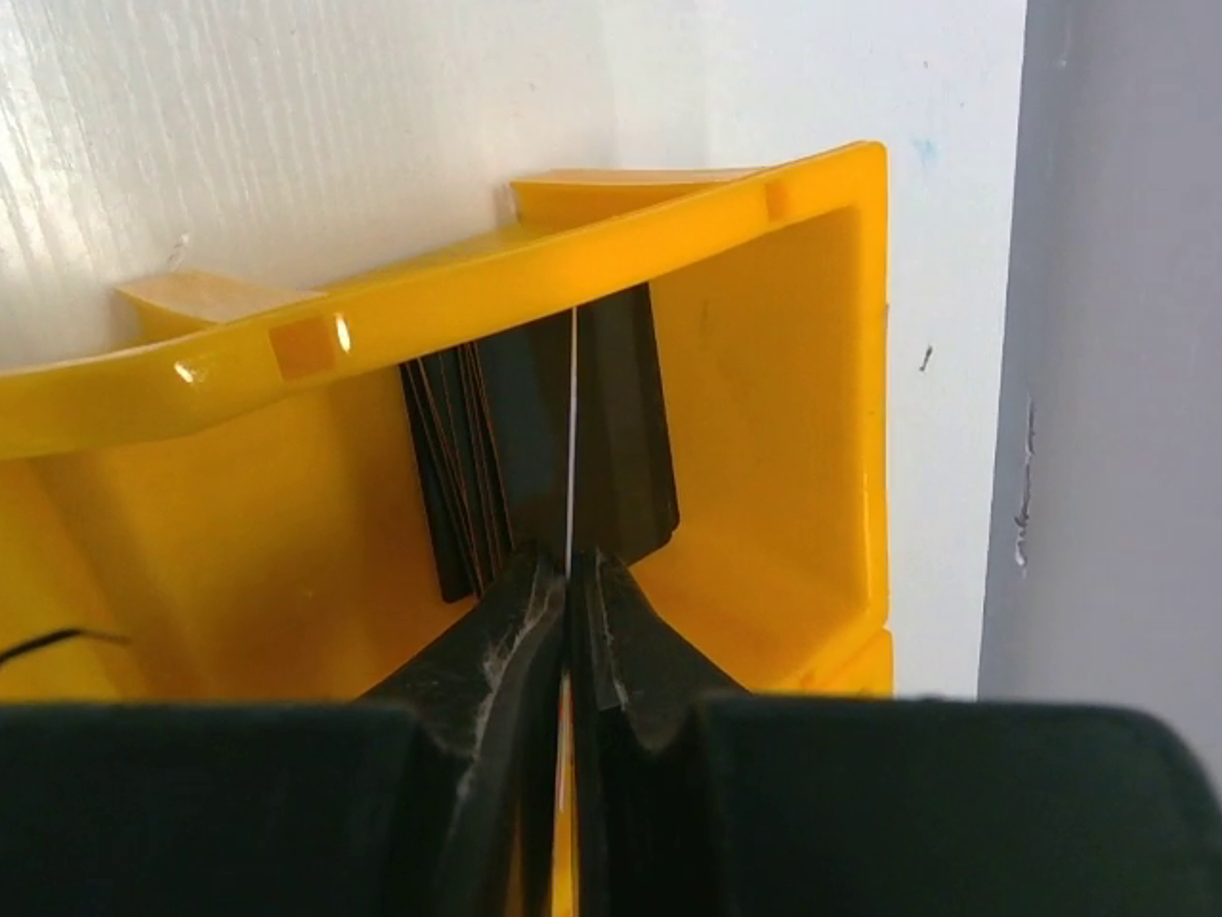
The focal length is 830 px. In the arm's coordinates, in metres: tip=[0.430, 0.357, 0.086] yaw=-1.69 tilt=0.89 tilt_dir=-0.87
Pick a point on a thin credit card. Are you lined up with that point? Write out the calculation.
Thin credit card: pixel (569, 421)
Spot straight below the gripper: (393, 476)
Offset right in the picture ≈ 0.042 m
Offset up in the picture ≈ 0.010 m
Picture right, in the arm's axes = (cos(yaw), sin(yaw)) = (cos(-1.69), sin(-1.69)) = (-0.119, -0.993)
Picture up, in the arm's axes = (-sin(yaw), cos(yaw)) = (0.993, -0.119)
Move = offset right × picture right + offset up × picture up = 0.042 × (-0.119, -0.993) + 0.010 × (0.993, -0.119) = (0.005, -0.043) m
Goal = tip + move = (0.430, 0.357) + (0.005, -0.043) = (0.435, 0.314) m
Distance to move = √(0.005² + (-0.043)²) = 0.043 m
Lined up (within 0.02 m)? 0.043 ≥ 0.02, so no
